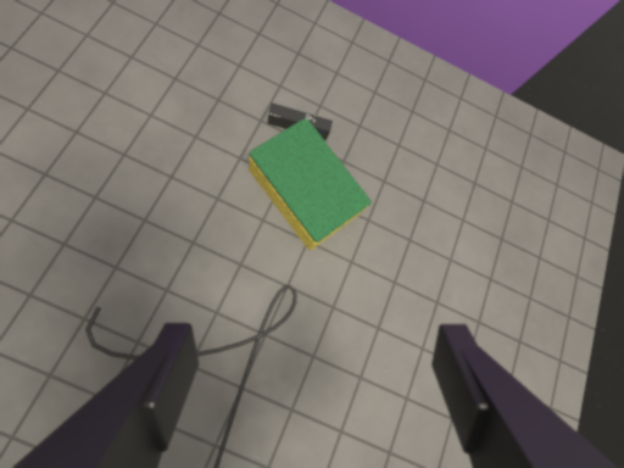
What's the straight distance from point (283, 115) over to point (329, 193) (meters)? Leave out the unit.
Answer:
0.089
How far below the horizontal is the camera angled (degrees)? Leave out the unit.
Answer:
73
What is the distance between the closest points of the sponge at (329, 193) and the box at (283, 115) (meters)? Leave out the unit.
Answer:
0.005
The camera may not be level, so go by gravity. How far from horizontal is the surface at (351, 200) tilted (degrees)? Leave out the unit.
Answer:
0
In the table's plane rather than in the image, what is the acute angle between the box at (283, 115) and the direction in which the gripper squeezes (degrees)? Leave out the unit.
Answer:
12
